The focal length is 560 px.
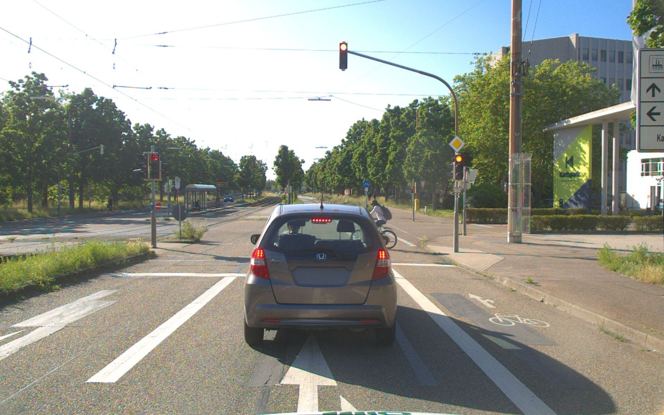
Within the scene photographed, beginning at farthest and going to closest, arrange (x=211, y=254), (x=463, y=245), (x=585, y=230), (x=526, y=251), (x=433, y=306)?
(x=585, y=230) → (x=463, y=245) → (x=526, y=251) → (x=211, y=254) → (x=433, y=306)

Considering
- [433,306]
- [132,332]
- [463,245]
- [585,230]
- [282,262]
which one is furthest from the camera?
[585,230]

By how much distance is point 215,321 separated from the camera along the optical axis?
7332 millimetres

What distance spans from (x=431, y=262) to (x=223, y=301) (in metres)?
8.36

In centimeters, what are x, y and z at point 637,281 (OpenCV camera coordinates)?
(600, 148, 1117)

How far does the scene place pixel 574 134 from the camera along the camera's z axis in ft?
165

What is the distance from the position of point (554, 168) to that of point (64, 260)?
163 feet

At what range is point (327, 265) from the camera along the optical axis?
582 centimetres

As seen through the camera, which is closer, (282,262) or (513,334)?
(282,262)

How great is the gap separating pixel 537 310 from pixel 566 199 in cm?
4643

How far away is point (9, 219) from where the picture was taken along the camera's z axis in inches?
1916

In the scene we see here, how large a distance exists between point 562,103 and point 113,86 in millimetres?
42401

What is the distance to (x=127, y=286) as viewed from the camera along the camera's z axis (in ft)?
33.7

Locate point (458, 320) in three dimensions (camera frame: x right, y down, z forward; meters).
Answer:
(1.65, 1.52, 7.63)

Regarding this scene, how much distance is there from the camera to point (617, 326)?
24.0ft

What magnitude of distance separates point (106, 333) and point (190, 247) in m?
13.1

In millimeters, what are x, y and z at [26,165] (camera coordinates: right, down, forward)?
(-29595, -3482, 53106)

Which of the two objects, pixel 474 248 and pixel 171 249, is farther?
pixel 474 248

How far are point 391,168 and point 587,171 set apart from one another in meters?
23.4

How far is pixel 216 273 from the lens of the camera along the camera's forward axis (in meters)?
12.3

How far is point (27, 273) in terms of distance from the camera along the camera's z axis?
969 centimetres

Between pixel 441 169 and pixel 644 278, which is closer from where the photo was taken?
pixel 644 278

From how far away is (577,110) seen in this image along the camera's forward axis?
54.5 meters
